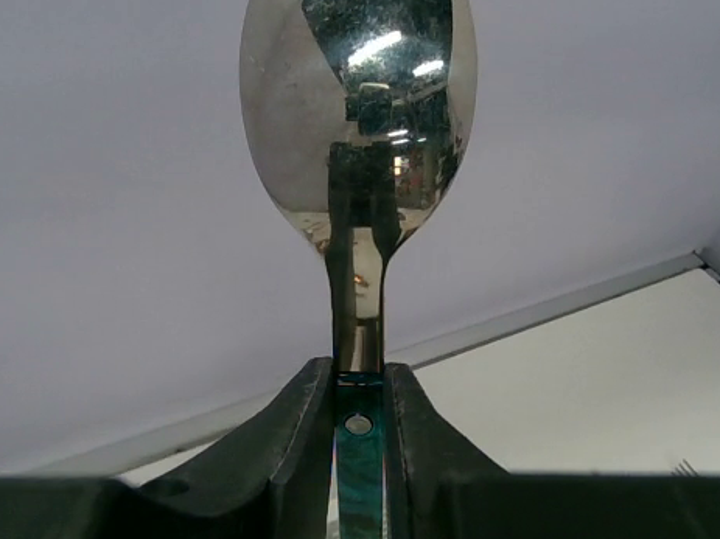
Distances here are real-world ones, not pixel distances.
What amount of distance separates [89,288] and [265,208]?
11.9 cm

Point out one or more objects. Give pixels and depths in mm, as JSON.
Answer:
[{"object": "silver spoon", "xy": [360, 79], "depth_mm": 109}]

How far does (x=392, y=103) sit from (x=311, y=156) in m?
0.018

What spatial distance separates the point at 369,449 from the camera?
0.427 feet

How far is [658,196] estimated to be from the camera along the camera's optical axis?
61.5 centimetres

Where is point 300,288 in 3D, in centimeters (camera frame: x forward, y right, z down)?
(46.7, -4.5, 1.5)

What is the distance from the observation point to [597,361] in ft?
1.891

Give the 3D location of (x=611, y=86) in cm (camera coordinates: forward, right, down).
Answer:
(47.4, 19.7, -14.3)

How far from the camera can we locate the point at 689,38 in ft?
1.560

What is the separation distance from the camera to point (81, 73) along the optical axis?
298 mm

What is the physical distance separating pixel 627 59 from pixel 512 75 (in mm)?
110

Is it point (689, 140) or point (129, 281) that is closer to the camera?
point (129, 281)

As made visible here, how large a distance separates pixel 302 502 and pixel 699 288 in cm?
69.9

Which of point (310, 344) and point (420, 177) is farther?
point (310, 344)

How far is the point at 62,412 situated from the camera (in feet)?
1.440

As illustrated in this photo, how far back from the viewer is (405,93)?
11.0cm

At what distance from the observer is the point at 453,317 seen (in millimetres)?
590

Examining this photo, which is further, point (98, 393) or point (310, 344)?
point (310, 344)
